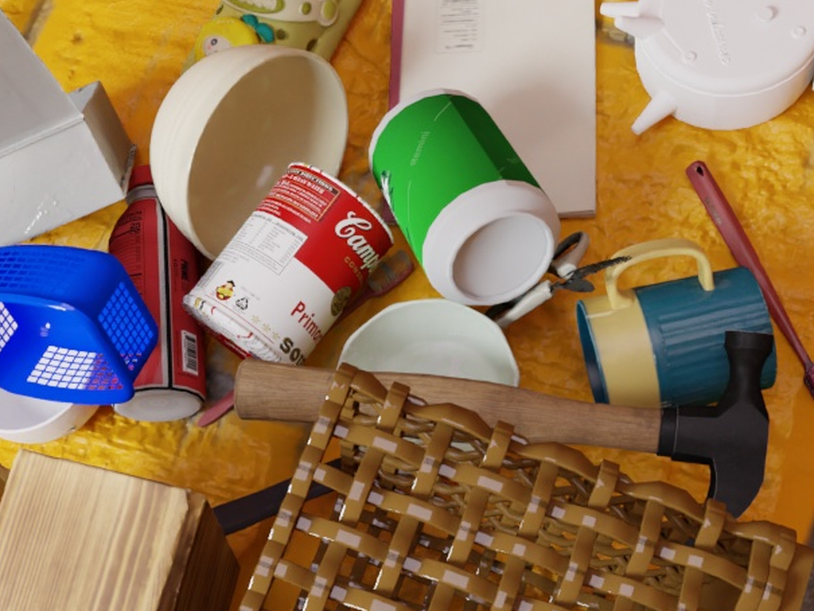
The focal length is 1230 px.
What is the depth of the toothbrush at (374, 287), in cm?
83.9
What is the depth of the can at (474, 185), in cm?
78.3
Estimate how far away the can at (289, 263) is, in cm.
80.4
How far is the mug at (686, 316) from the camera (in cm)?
75.3
